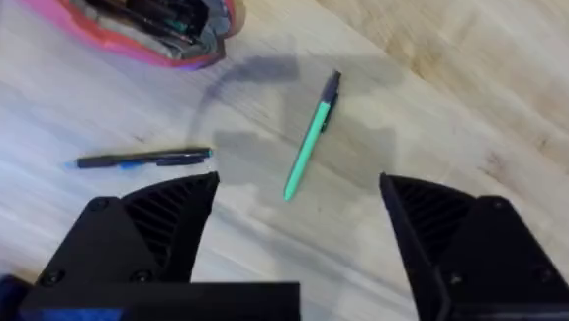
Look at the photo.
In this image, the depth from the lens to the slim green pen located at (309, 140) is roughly 377 millimeters.
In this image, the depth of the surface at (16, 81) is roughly 347 millimeters.
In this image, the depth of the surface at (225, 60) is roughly 358 millimeters.
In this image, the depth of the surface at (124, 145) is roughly 371 millimeters.
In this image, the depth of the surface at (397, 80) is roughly 379 millimeters.
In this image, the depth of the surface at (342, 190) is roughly 405 millimeters.
